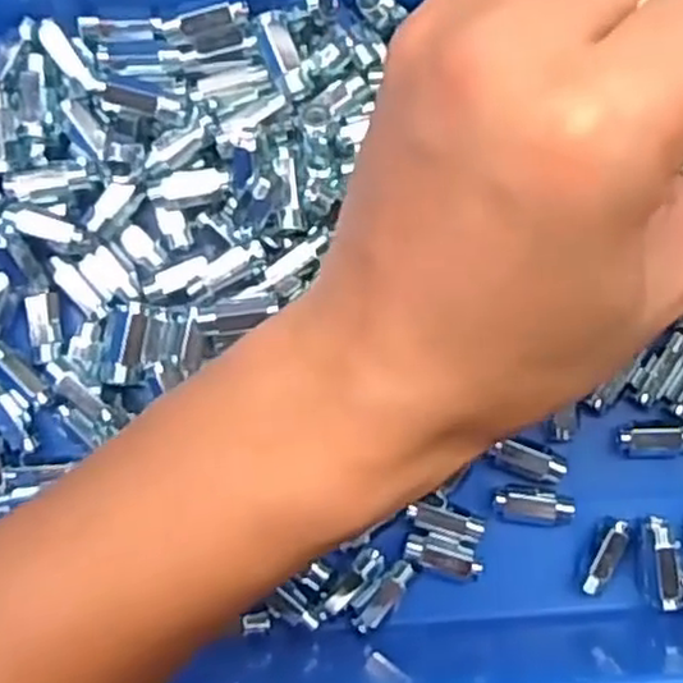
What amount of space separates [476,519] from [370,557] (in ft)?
0.126

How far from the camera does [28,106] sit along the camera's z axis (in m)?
0.302

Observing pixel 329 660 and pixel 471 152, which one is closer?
pixel 471 152

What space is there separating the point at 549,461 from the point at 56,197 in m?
0.192

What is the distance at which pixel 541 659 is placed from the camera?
0.302 meters

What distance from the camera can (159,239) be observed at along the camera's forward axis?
1.003ft

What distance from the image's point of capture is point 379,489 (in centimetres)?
17.7

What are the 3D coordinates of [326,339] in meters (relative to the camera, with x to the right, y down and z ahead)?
(-0.003, 0.000, 0.178)

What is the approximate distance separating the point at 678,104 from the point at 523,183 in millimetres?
26

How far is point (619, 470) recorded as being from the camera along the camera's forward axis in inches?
11.79

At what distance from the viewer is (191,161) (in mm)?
302

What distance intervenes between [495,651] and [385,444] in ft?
0.540

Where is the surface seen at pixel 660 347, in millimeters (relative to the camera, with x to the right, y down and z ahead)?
(111, 2, 291)

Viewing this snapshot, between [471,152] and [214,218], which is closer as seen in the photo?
[471,152]

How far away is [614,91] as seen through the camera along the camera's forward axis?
12.6 centimetres

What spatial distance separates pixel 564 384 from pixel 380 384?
0.118 ft

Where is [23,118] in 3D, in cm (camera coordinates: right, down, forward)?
(-10.6, -7.5, 30.3)

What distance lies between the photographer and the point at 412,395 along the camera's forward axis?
0.167 meters

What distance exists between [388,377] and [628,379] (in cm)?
15.5

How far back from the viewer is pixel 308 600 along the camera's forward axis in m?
0.301
